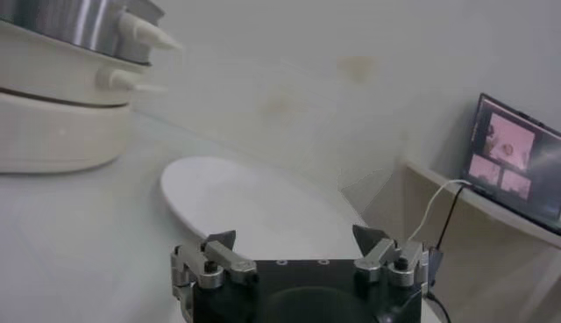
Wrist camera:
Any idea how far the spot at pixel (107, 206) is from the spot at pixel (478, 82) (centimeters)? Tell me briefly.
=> Approximately 92.5 cm.
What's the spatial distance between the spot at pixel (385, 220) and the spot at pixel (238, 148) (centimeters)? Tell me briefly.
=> Roughly 49.2 cm.
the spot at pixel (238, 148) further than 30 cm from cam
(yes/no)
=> yes
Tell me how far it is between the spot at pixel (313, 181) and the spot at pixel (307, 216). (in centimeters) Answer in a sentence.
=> The distance is about 30.5 cm.
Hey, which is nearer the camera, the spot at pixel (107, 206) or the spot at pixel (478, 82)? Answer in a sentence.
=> The closer one is the spot at pixel (107, 206).
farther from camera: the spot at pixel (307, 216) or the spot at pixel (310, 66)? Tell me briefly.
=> Probably the spot at pixel (310, 66).
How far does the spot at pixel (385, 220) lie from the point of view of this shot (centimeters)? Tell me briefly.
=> Around 88.0 cm.
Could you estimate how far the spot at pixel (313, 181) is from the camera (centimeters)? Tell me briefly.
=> 80.9 cm, roughly.
